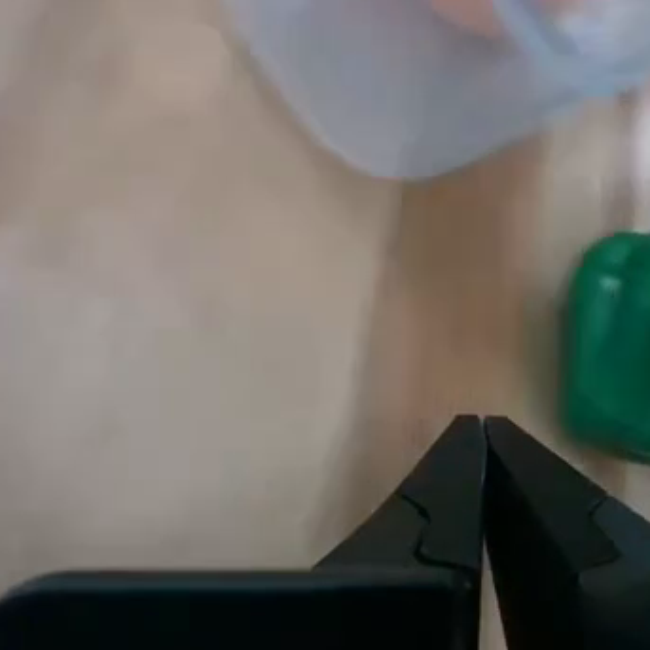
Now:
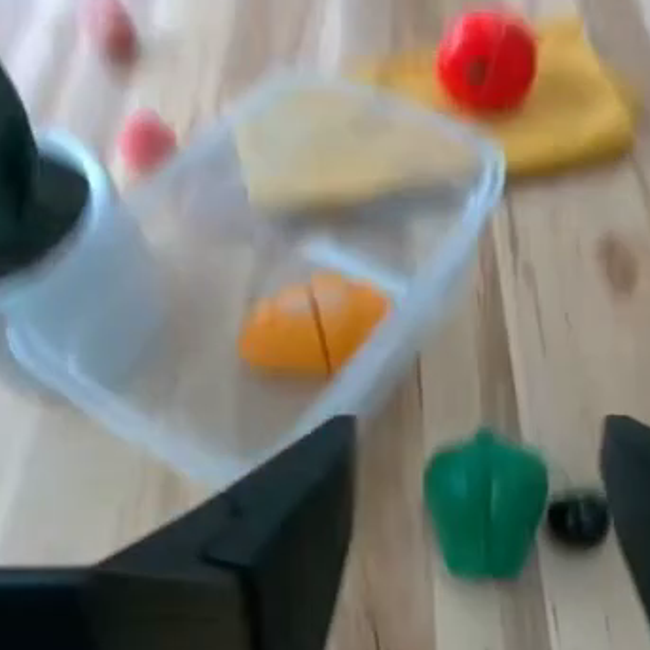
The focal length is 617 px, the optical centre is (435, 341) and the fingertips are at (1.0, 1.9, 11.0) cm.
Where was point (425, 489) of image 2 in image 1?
[565, 286]
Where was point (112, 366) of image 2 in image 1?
out of view
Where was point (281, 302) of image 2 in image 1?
out of view
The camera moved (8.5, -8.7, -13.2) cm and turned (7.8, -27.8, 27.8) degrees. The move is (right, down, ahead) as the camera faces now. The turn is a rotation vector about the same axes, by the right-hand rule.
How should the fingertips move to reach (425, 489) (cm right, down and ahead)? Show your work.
Match in image 1: (565, 286)
Lens distortion: small
With the camera's turn undone = (565, 286) rotated by (-7.8, 27.8, -27.8) degrees = (894, 214)
Disparity in x = 894 − 425 = 469 px
Pixels from centre = 894 − 435 = 459 px
Depth = (focal length × move right − pixels from centre × move ahead) ÷ disparity = (617 × 8.5 − 459 × (-13.2)) ÷ 469 = (5244.5 − (-6058.8)) ÷ 469 = 11303.3 ÷ 469 = 24.1 cm
Right of the camera = (x − centre x) × depth ÷ focal length = (425 − 435) × 24.1 ÷ 617 = -0.4 cm
Down from the camera = (y − centre y) × depth ÷ focal length = (489 − 341) × 24.1 ÷ 617 = 5.8 cm
Offset = (right, down, depth) − fingertips = (-0.4, 5.8, 24.1) − (1.0, 1.9, 11.0) = (-1.4, 3.9, 13.1) cm
If I closed now, would that point be between the fingertips? no
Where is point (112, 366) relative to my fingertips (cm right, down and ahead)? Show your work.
Match in image 1: out of view, so can't triangulate
Estimated depth ≈ 28.7 cm
Right of the camera ≈ -15.2 cm
Down from the camera ≈ 1.2 cm
Offset = (right, down, depth) − fingertips = (-15.2, 1.2, 28.7) − (1.0, 1.9, 11.0) = (-16.2, -0.7, 17.7) cm
If I closed now, would that point be between the fingertips? no
